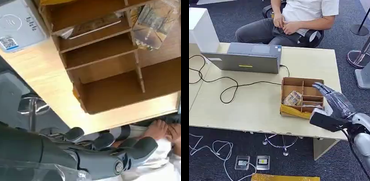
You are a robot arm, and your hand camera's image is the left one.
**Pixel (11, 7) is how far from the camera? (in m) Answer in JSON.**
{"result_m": 0.269}

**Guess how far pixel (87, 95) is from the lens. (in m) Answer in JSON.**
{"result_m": 0.328}

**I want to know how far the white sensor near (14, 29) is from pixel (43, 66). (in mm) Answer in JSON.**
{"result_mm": 121}

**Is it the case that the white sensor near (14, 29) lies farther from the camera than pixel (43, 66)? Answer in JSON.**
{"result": false}

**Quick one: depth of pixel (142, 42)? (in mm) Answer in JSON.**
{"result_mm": 301}

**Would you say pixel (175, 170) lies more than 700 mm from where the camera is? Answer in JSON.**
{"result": true}

